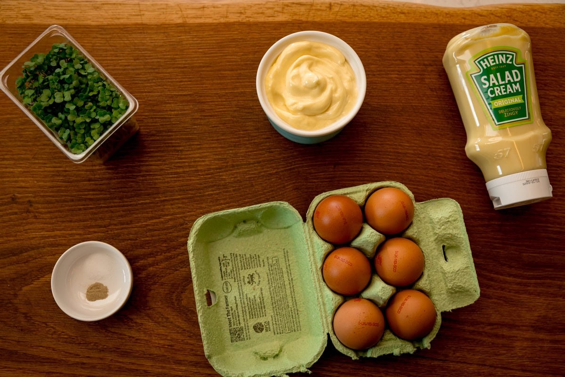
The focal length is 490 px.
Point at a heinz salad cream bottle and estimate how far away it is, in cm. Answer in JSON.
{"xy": [500, 112], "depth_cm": 46.5}
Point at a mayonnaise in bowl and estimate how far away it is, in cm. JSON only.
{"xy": [310, 85], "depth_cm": 42.1}
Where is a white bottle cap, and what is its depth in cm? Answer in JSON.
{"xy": [520, 189], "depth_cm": 45.5}
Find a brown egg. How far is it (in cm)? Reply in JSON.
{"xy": [359, 323], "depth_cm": 42.0}
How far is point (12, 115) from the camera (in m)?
0.486
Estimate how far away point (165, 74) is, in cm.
49.2
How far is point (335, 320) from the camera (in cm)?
43.9
